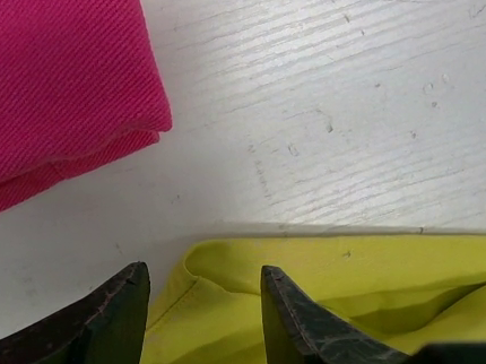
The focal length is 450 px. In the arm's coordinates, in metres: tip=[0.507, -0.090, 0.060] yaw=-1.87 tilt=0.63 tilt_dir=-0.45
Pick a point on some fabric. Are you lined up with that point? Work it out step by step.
Fabric: at (12, 79)
Where the gripper would land if it went straight down: (197, 246)
Gap right in the picture ≈ -0.052 m
Gap up in the picture ≈ 0.063 m
Picture right, in the arm's axes = (cos(yaw), sin(yaw)) = (cos(-1.87), sin(-1.87)) = (-0.295, -0.956)
Picture up, in the arm's axes = (-sin(yaw), cos(yaw)) = (0.956, -0.295)
Move = gap right × picture right + gap up × picture up = -0.052 × (-0.295, -0.956) + 0.063 × (0.956, -0.295) = (0.076, 0.031) m
Goal = tip + move = (0.507, -0.090) + (0.076, 0.031) = (0.583, -0.059) m
Distance to move = √(0.076² + 0.031²) = 0.082 m
Lined up (within 0.02 m)? 0.082 ≥ 0.02, so no
